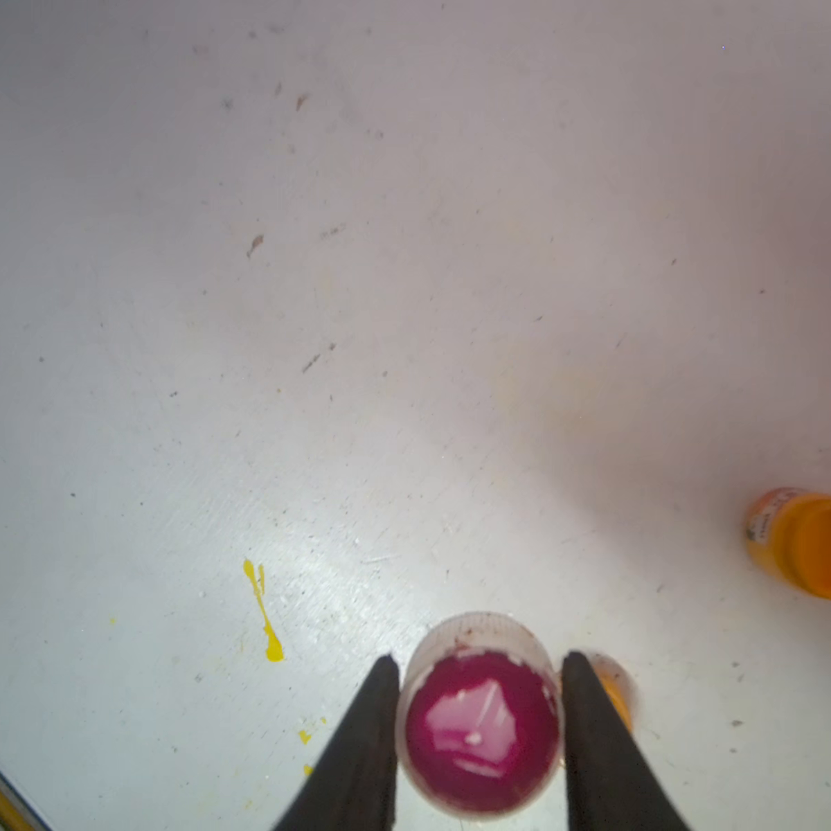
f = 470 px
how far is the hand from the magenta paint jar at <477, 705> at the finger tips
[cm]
1.4 cm.

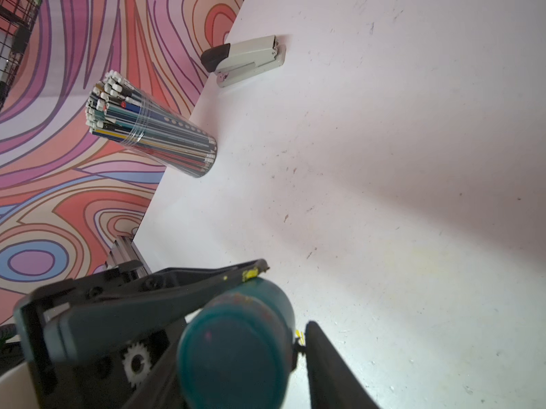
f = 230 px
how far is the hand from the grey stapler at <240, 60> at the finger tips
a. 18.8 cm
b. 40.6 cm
b

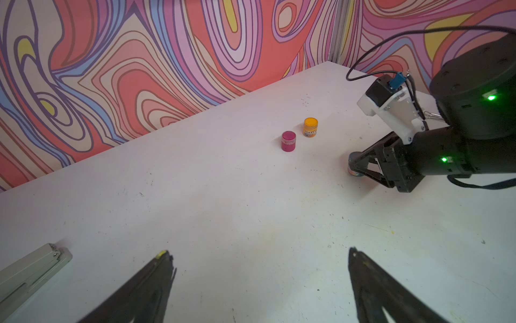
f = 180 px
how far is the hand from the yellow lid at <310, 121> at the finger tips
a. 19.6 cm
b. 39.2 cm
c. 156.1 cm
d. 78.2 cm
b

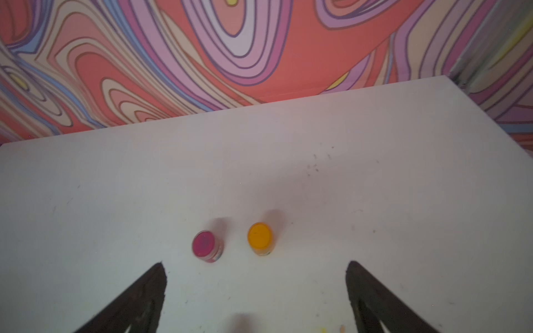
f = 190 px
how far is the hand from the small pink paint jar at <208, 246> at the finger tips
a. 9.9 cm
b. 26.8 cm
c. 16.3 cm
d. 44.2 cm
c

